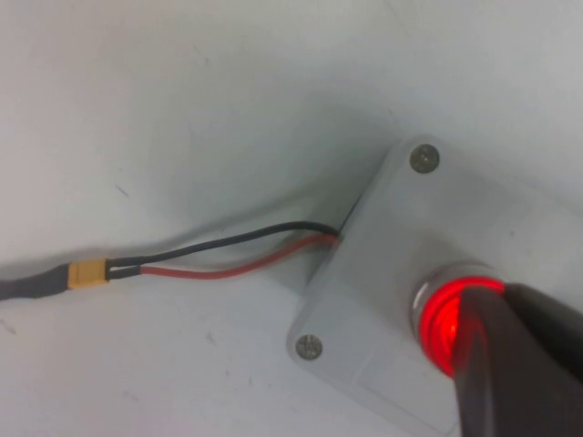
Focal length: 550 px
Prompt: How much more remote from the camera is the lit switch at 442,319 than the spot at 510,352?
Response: by 2.2 inches

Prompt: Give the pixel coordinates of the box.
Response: 364,291

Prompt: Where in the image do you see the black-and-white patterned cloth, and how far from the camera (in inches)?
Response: I don't see the black-and-white patterned cloth anywhere in the frame.

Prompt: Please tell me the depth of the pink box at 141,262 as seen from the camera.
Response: This image doesn't seem to have a pink box in it.

